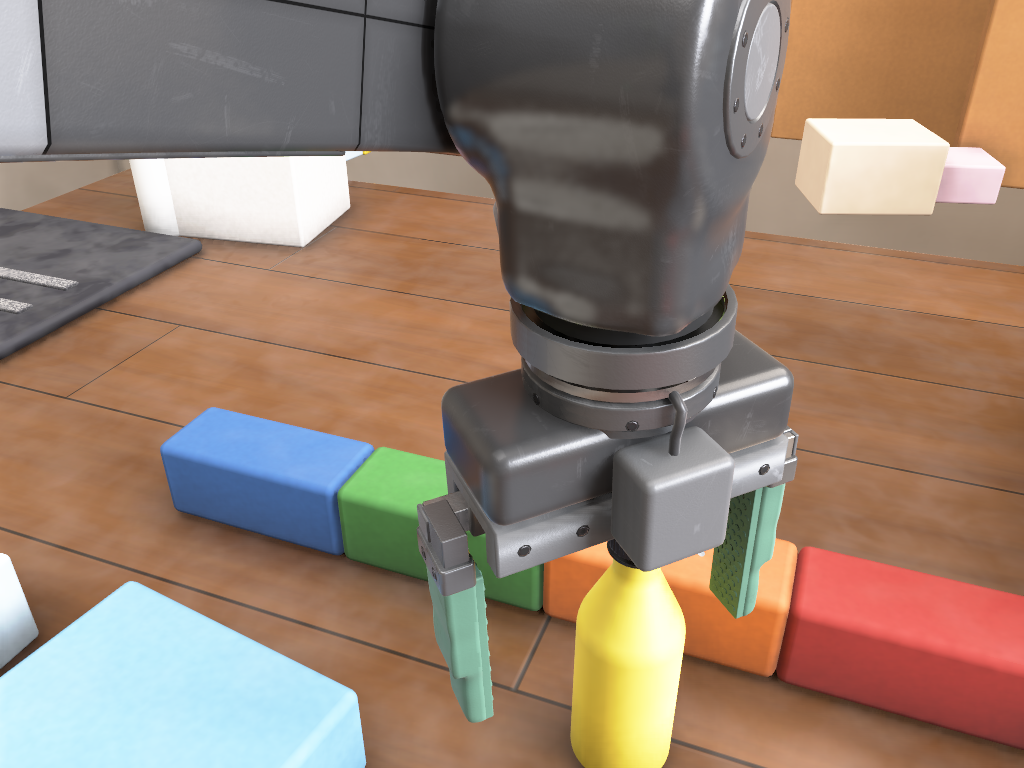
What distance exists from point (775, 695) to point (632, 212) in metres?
0.33

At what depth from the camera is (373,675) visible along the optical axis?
1.512 feet

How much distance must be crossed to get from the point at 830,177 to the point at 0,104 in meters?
1.04

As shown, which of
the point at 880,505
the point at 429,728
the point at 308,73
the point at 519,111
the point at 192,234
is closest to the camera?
the point at 308,73

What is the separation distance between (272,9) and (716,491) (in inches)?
6.99

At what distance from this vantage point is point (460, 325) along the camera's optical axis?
2.672 ft

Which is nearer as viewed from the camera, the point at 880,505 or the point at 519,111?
the point at 519,111

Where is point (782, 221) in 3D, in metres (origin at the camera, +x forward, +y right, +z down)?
(1.990, 0.620, -0.373)

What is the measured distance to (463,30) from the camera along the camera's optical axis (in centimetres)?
21.0

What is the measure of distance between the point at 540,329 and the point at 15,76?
5.85 inches

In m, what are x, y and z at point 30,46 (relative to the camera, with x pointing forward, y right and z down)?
(0.136, -0.075, -0.053)

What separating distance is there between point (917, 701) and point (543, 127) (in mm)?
361

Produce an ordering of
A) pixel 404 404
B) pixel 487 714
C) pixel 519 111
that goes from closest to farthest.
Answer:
1. pixel 519 111
2. pixel 487 714
3. pixel 404 404

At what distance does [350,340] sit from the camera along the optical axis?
78.9 cm

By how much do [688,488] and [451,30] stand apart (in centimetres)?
14.2

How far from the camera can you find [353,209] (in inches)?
42.99

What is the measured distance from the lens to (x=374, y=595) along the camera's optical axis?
1.679ft

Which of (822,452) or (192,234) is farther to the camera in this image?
(192,234)

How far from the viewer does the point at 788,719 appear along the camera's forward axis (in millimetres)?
437

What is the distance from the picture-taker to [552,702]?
0.45m

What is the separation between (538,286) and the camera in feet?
0.80

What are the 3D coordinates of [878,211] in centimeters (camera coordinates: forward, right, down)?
(106.8, 45.1, -21.2)

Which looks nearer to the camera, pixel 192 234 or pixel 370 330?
pixel 370 330
